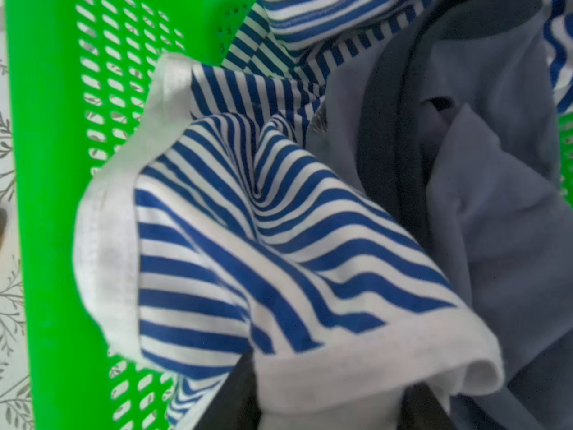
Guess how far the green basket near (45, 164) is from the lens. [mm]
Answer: The camera is separated from the green basket near (45, 164) by 120 mm.
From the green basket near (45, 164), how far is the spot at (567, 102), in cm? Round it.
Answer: The real-world distance between the green basket near (45, 164) and the spot at (567, 102) is approximately 23 cm.
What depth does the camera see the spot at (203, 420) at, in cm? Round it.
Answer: The camera sees the spot at (203, 420) at a depth of 7 cm.
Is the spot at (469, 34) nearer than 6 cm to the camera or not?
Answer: No.
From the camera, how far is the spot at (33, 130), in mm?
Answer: From where the picture was taken, the spot at (33, 130) is about 120 mm away.
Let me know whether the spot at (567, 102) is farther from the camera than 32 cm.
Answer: No.
